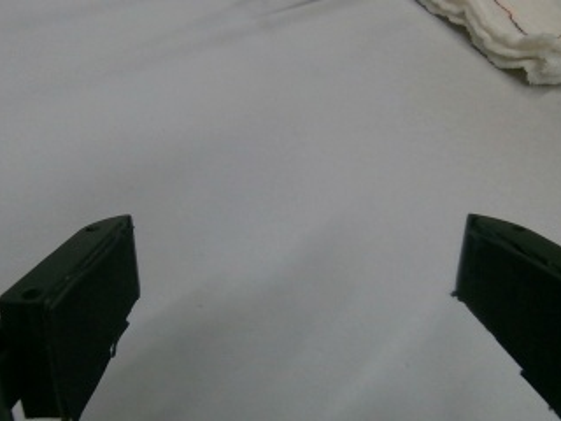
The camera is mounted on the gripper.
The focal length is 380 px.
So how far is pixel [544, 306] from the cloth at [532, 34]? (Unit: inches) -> Approximately 10.3 inches.
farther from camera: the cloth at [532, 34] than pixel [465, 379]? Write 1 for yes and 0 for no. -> 1
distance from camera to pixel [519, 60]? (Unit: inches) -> Approximately 10.2 inches.
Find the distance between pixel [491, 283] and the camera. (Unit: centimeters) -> Approximately 8.5 centimeters.
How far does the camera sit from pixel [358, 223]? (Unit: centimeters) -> Approximately 15.9 centimeters.
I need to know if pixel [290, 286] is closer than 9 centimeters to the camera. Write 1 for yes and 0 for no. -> 0
